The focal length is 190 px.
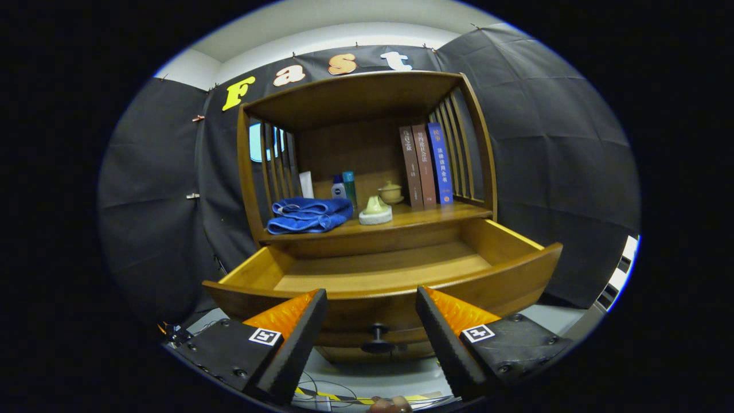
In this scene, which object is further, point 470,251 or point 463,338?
point 470,251

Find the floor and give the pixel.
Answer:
[367, 376]

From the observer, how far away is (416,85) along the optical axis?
345 millimetres

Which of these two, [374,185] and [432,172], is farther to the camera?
[374,185]

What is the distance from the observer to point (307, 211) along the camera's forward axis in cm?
41.8

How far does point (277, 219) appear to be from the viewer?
1.315ft

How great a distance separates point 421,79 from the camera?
0.308 metres

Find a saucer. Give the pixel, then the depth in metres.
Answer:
(390, 191), 0.583 metres

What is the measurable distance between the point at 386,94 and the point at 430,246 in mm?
482

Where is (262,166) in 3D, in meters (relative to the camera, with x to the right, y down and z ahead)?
(-0.289, -0.148, 0.427)

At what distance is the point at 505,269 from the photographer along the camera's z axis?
0.164m

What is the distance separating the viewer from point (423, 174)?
1.666 ft

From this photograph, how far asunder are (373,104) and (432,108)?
210 mm

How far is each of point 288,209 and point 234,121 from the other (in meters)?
1.120

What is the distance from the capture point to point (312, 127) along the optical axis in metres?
0.604

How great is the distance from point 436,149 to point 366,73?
29.7cm

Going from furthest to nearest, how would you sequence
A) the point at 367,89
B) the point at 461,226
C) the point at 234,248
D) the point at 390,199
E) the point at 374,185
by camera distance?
the point at 234,248, the point at 374,185, the point at 390,199, the point at 461,226, the point at 367,89

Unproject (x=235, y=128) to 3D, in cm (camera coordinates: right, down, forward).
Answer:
(-91.6, -66.2, 88.5)

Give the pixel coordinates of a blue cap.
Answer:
(339, 187)

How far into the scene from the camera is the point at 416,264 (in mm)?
402
